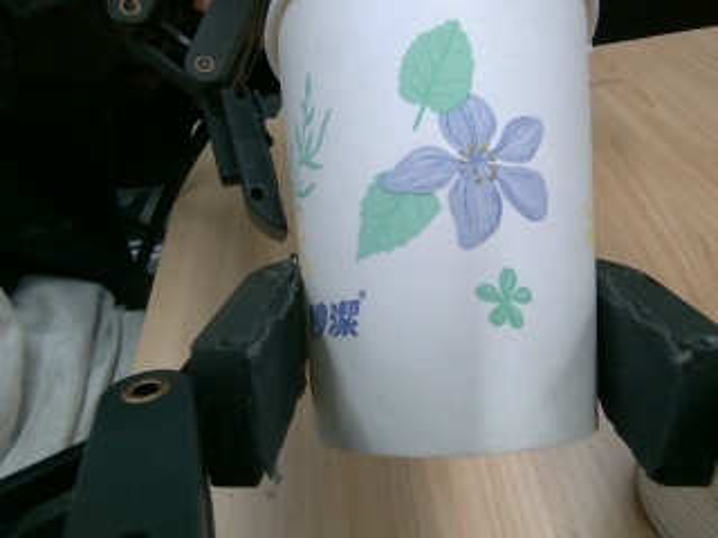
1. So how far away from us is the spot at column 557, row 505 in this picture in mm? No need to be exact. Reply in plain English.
The distance from the camera to the spot at column 557, row 505 is 199 millimetres.
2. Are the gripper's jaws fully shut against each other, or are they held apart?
The jaws are held apart, with an object between them.
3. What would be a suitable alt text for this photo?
A white paper cup with a floral design is held between the dark jaws of a gripper above a light wooden surface.
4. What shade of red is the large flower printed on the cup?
The large flower isn't red; it is a bluish purple.
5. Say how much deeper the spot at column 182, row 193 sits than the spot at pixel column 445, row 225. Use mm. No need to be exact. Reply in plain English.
The range offset of the spot at column 182, row 193 beyond the spot at pixel column 445, row 225 is 328 millimetres.
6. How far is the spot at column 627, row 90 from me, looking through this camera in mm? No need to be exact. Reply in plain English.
Along the camera's viewing axis, the spot at column 627, row 90 is 409 millimetres out.
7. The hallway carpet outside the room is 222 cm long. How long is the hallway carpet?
The hallway carpet is 222 cm long.
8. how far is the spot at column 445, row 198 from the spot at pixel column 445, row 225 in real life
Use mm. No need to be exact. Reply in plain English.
Going straight from the spot at pixel column 445, row 225 to the spot at column 445, row 198 covers 4 millimetres.
